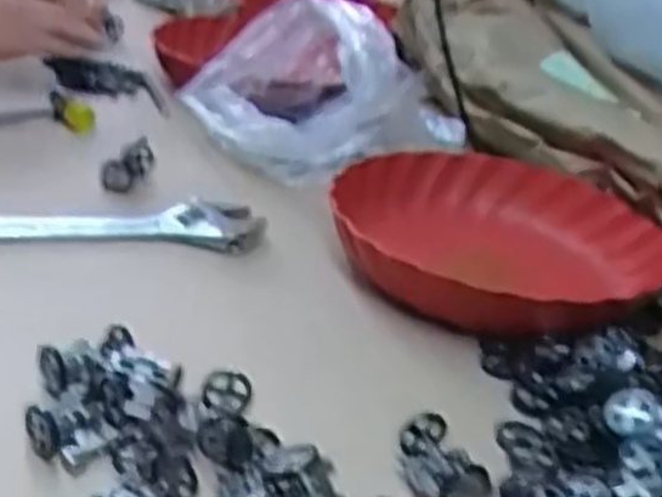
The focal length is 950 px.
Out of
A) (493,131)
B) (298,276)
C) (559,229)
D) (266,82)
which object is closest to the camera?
(298,276)

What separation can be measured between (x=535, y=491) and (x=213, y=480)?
15.6 centimetres

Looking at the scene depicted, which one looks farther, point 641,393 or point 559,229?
point 559,229

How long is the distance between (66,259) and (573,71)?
517mm

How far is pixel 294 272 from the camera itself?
0.66m

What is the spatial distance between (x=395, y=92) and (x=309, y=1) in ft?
0.50

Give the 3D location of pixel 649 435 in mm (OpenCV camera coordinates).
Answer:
(168, 99, 509)

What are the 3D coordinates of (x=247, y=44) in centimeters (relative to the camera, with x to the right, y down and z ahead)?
(-8.0, -19.6, 90.2)

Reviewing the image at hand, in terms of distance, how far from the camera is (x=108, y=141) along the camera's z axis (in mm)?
880

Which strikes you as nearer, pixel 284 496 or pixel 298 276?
pixel 284 496

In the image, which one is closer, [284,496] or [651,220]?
[284,496]

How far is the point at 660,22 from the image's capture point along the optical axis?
3.216ft

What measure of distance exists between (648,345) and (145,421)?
0.36m

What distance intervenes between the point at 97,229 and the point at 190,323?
10.0 centimetres

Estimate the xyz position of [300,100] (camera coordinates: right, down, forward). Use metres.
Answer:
(-0.029, -0.143, 0.910)

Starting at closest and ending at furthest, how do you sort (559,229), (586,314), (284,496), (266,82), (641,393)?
(284,496) < (641,393) < (586,314) < (559,229) < (266,82)

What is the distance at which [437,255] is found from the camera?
2.468ft

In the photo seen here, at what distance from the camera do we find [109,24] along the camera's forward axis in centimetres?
104.0

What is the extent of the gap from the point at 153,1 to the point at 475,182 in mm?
632

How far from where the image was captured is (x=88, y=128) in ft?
2.71

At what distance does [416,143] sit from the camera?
846mm

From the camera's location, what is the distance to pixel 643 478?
1.560 ft

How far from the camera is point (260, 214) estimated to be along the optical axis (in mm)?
714
